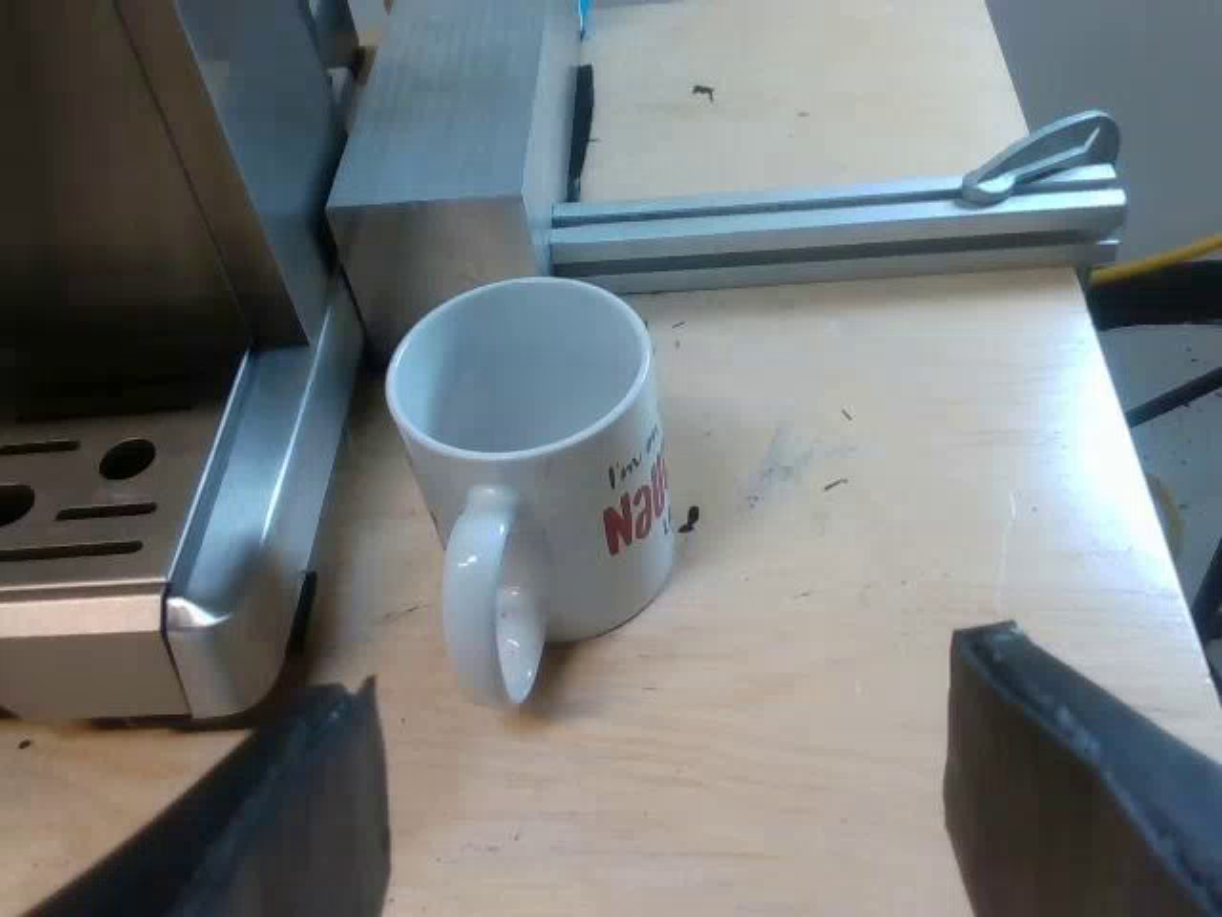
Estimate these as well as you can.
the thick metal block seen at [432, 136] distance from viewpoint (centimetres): 47.1
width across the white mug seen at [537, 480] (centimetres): 7.3
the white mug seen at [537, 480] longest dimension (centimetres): 12.1
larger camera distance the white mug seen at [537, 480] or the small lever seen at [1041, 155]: small lever
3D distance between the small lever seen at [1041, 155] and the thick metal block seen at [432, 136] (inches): 9.8
